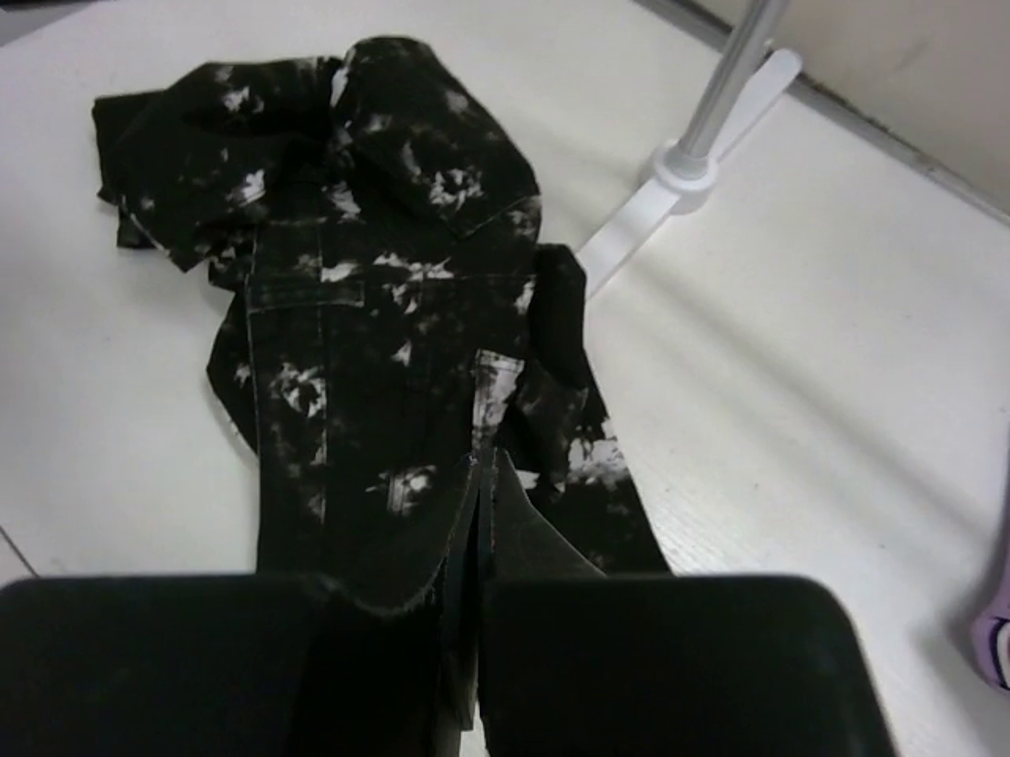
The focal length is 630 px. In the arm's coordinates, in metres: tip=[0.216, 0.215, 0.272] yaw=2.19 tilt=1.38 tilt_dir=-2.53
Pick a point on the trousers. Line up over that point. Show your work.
Trousers: pixel (381, 349)
Spot straight below the gripper: (478, 619)
Error right in the image: about -0.057 m
Error up in the image: about 0.130 m
Image right, in the arm's axes = (cos(yaw), sin(yaw)) = (cos(2.19), sin(2.19)) = (-0.580, 0.814)
Image up, in the arm's axes = (-sin(yaw), cos(yaw)) = (-0.814, -0.580)
Move = error right * image right + error up * image up = -0.057 * (-0.580, 0.814) + 0.130 * (-0.814, -0.580) = (-0.073, -0.122) m
Goal = tip + move = (0.216, 0.215) + (-0.073, -0.122) = (0.143, 0.093) m
Length of the move = sqrt((-0.073)^2 + (-0.122)^2) = 0.142 m
Lined up to begin with (within 0.02 m)? 0.142 >= 0.02, so no
